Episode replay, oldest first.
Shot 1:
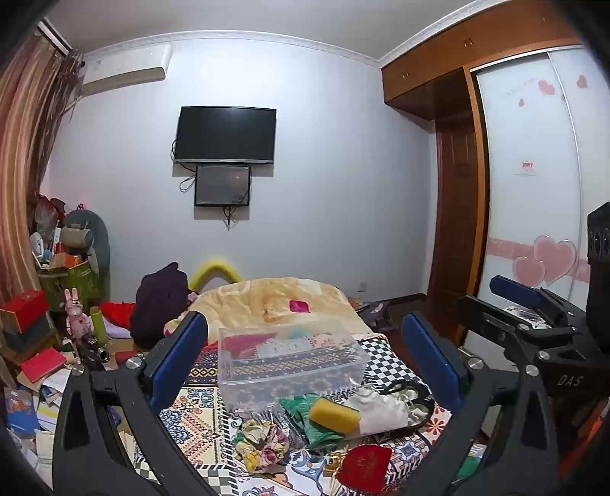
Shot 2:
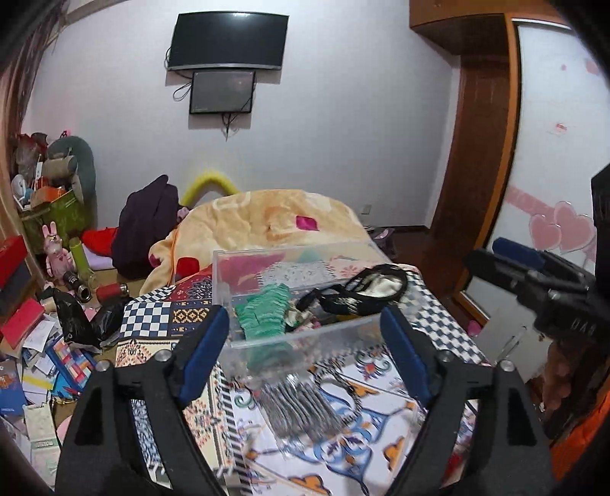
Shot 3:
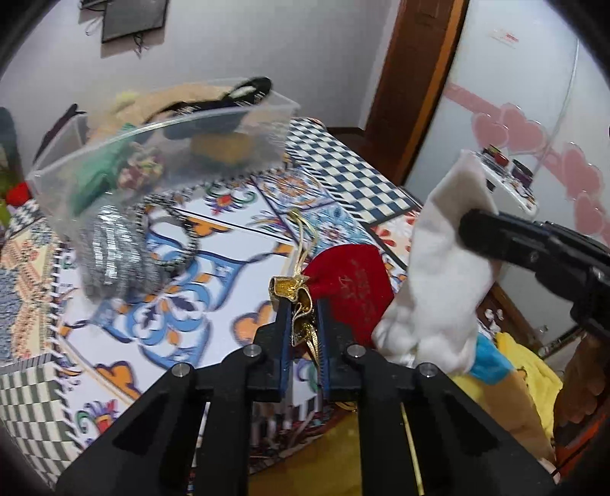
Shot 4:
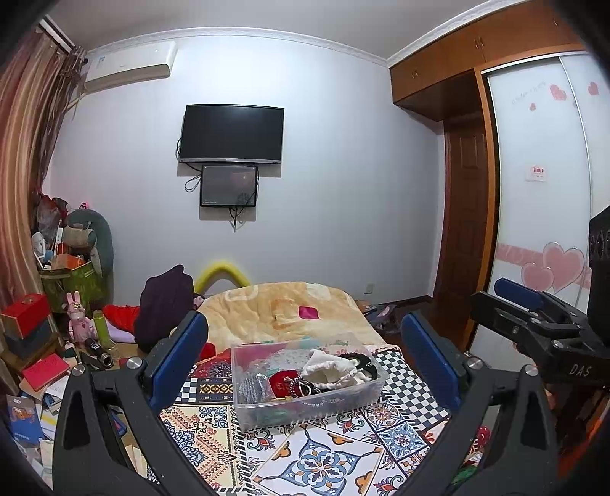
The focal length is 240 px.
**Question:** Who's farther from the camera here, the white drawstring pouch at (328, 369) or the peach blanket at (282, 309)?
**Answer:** The peach blanket, it's more distant.

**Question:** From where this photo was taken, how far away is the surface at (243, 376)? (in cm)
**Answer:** Approximately 35 centimetres.

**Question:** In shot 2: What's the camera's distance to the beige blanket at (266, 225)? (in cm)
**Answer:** About 82 centimetres.

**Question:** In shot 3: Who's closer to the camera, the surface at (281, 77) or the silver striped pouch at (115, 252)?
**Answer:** That would be the silver striped pouch at (115, 252).

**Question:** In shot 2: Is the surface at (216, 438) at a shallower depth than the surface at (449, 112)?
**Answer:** Yep

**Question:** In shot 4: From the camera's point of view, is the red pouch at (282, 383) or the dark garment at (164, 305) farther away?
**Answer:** The dark garment sits farther back.

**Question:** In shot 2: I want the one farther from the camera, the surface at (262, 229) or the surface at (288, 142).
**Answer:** The surface at (288, 142), I'd say.

